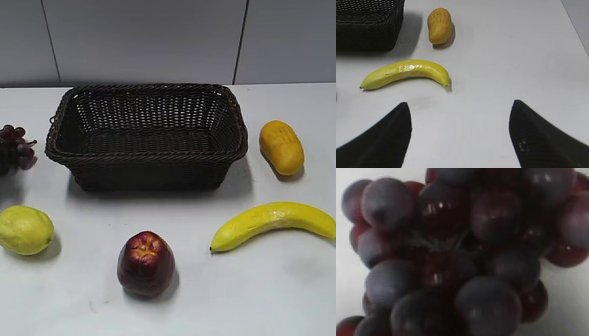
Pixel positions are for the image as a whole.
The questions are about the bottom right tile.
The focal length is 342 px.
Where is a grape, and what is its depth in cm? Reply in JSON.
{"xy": [478, 231], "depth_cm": 10.5}
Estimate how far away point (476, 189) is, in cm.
10.8
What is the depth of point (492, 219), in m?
0.101
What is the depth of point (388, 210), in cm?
10.5
